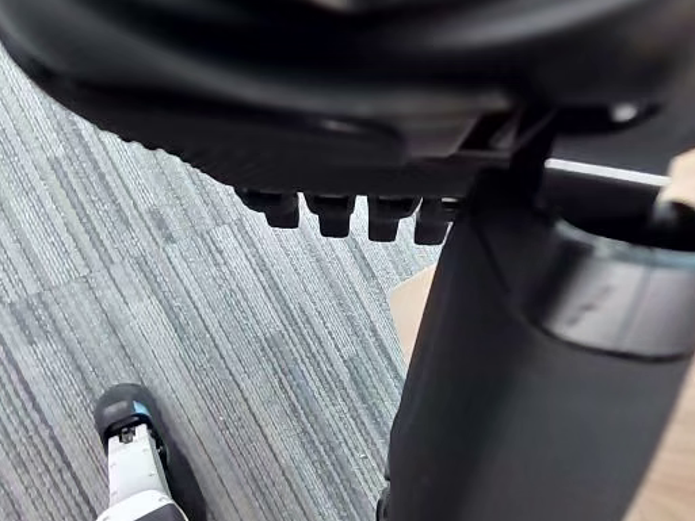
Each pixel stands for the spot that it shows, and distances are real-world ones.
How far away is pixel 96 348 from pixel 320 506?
0.314m

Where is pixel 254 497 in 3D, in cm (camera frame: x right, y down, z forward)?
(-10.7, 27.2, 45.1)

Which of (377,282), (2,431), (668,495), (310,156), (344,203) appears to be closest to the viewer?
(310,156)

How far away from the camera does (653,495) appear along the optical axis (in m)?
0.206

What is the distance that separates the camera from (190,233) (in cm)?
51.2

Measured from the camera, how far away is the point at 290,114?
1.89 inches

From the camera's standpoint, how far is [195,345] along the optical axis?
0.480 m

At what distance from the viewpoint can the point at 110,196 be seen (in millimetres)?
496

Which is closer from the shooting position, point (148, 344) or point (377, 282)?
point (148, 344)

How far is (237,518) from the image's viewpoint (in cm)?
44.1

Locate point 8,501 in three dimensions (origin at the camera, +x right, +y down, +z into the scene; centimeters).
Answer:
(-33.5, 23.9, 39.4)

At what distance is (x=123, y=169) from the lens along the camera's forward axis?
1.667 ft

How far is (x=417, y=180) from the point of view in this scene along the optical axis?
0.221 feet

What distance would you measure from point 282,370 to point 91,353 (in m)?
0.208

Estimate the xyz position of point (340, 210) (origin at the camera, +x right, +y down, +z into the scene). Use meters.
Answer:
(-0.002, -0.015, 0.126)

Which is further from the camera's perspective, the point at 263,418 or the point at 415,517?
the point at 263,418

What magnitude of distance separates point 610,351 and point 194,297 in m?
0.501

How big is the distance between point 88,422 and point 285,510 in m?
0.236

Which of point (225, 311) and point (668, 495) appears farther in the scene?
point (225, 311)

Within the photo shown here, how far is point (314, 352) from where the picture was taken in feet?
1.691

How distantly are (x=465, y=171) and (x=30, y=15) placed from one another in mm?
55

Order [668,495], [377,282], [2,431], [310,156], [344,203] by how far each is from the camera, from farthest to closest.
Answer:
1. [377,282]
2. [2,431]
3. [668,495]
4. [344,203]
5. [310,156]

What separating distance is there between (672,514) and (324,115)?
10.91 inches
